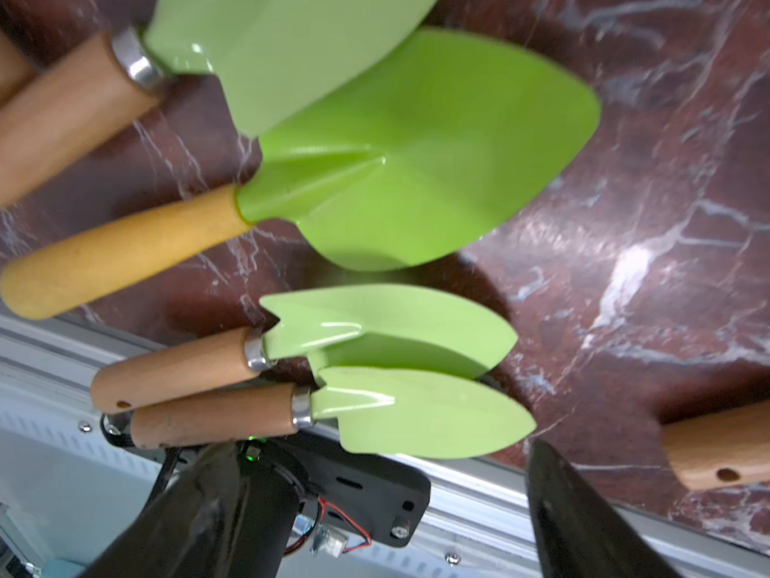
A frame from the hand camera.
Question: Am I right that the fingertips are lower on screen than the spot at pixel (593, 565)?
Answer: No.

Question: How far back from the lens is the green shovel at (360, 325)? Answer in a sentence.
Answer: The green shovel at (360, 325) sits 0.160 meters from the camera.

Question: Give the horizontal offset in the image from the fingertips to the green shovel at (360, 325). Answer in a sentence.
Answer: The side-to-side move that centers the gripper on the green shovel at (360, 325) is 0.008 meters left.

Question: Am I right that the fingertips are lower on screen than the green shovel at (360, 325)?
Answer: Yes.

